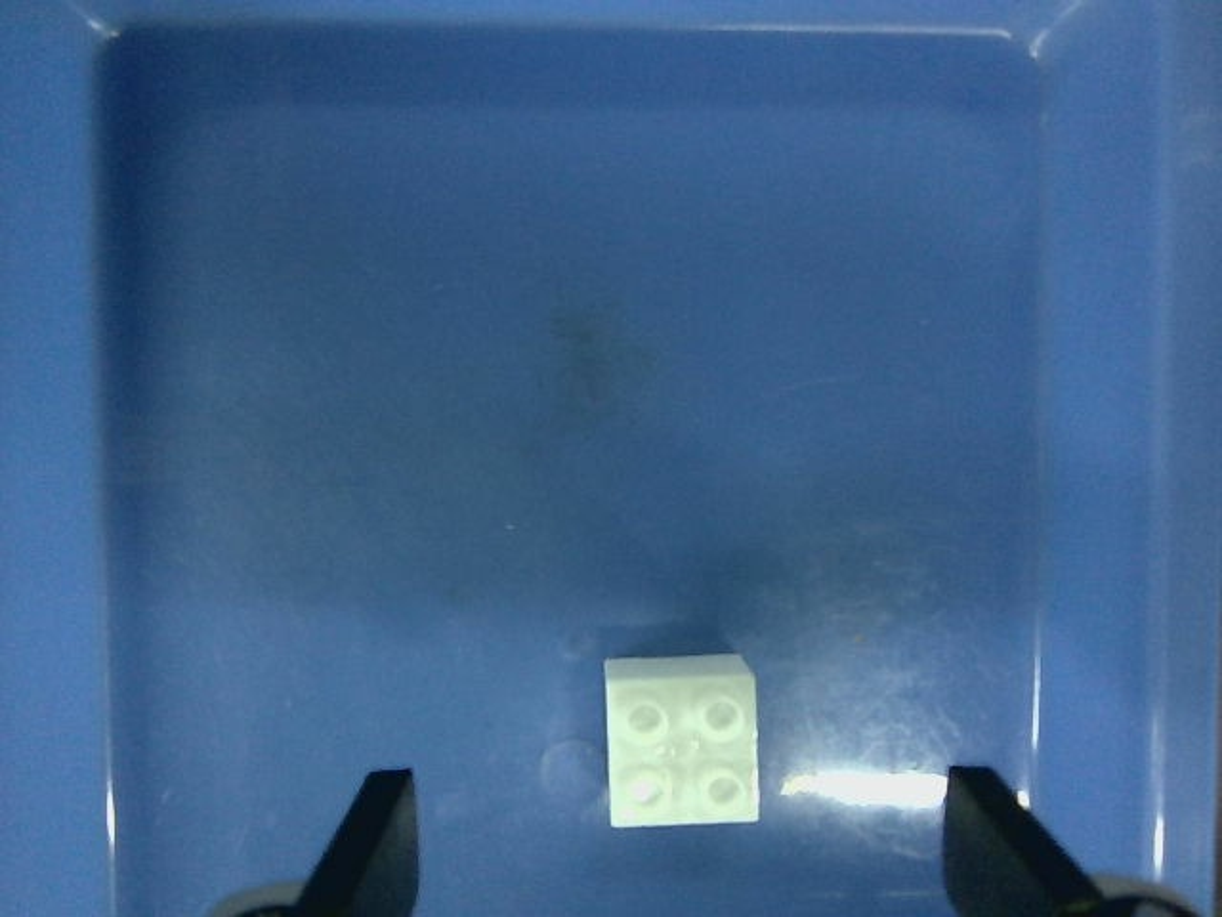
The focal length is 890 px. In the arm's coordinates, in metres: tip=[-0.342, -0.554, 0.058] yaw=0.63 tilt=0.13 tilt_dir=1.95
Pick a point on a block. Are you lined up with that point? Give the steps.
Block: at (680, 711)
Going straight down, the gripper lands at: (668, 722)
Offset right in the image ≈ 0.003 m
Offset up in the image ≈ 0.002 m
Image right, in the arm's axes = (cos(yaw), sin(yaw)) = (cos(0.63), sin(0.63)) = (0.808, 0.589)
Image up, in the arm's axes = (-sin(yaw), cos(yaw)) = (-0.589, 0.808)
Move = offset right × image right + offset up × image up = 0.003 × (0.808, 0.589) + 0.002 × (-0.589, 0.808) = (0.001, 0.003) m
New position = tip + move = (-0.342, -0.554) + (0.001, 0.003) = (-0.341, -0.551) m
Length of the move = √(0.001² + 0.003²) = 0.003 m
Lined up (within 0.02 m)? 0.003 < 0.02, so yes
